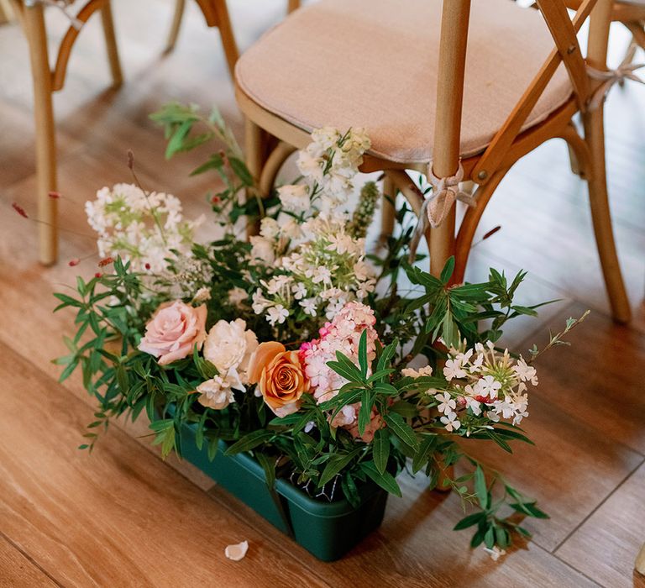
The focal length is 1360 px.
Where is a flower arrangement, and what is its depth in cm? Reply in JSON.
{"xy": [303, 335], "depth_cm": 156.8}
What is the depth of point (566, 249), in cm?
203.2
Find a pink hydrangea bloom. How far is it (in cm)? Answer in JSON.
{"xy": [348, 347], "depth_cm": 140.4}
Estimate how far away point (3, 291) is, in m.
1.967
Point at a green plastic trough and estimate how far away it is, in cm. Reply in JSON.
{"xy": [290, 501], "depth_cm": 153.6}
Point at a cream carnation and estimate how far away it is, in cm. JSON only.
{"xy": [230, 347], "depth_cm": 146.1}
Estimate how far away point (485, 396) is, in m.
1.376
